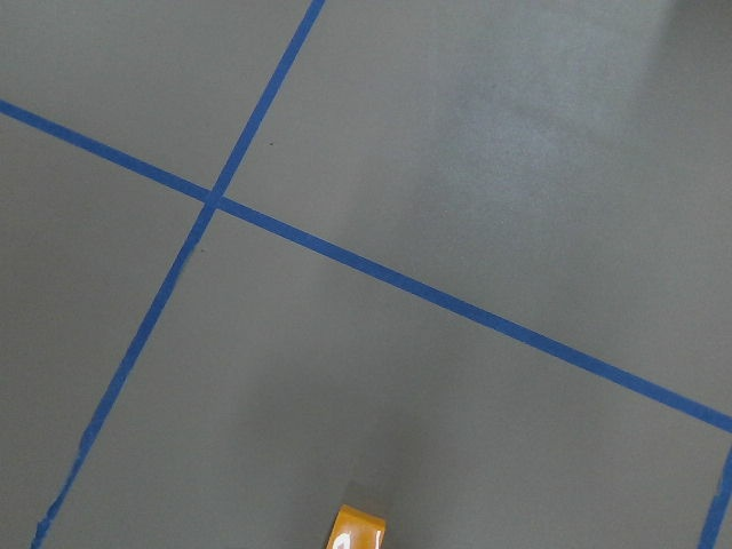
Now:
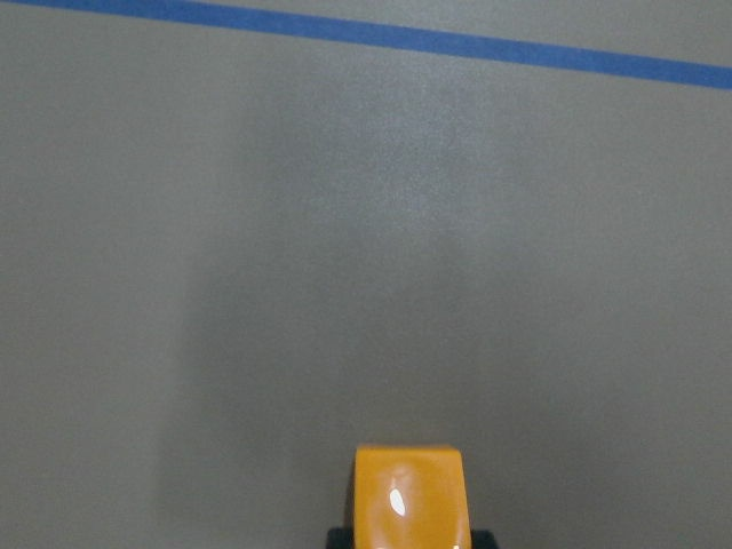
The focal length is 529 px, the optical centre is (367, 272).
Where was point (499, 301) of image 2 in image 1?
[429, 454]
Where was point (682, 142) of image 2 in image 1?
[559, 397]
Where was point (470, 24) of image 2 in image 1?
[466, 293]
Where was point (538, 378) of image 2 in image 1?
[435, 499]
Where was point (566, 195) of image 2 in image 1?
[484, 408]
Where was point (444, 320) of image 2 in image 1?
[398, 455]
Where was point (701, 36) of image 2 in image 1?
[597, 337]
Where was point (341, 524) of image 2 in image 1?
[319, 536]
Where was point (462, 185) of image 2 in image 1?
[431, 386]
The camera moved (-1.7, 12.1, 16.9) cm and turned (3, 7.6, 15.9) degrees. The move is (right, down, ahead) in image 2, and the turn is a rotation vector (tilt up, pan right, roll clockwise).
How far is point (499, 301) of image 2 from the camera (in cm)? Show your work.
Same point in image 1: (429, 454)
Lens distortion: small
Without the rotation = (429, 454) rotated by (-3, -7.6, -15.9) degrees = (411, 468)
Parallax in y = 468 - 301 = 167 px
Pixels from centre = 468 - 272 = 196 px
Depth = (focal length · move down - pixels from centre · move ahead) / parallax = (529 · 12.1 - 196 · 16.9) / 167 = (6400.9 - 3312.4) / 167 = 3088.5 / 167 = 18.5 cm
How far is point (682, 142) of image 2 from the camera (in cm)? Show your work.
Same point in image 1: (559, 397)
Lens distortion: small
Without the rotation = (559, 397) rotated by (-3, -7.6, -15.9) degrees = (515, 374)
Parallax in y = 374 - 142 = 232 px
Pixels from centre = 374 - 272 = 102 px
Depth = (focal length · move down - pixels from centre · move ahead) / parallax = (529 · 12.1 - 102 · 16.9) / 232 = (6400.9 - 1723.8) / 232 = 4677.1 / 232 = 20.2 cm
